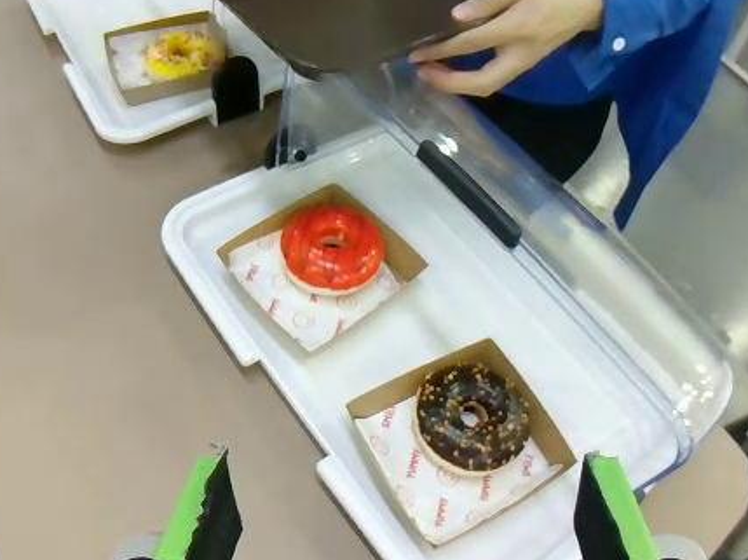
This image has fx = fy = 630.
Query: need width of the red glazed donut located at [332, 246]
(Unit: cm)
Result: 8.8cm
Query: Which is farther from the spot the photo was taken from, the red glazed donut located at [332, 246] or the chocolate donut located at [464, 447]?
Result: the red glazed donut
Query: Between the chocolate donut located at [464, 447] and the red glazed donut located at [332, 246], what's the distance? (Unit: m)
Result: 0.211m
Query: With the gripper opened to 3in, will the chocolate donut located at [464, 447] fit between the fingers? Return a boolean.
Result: false
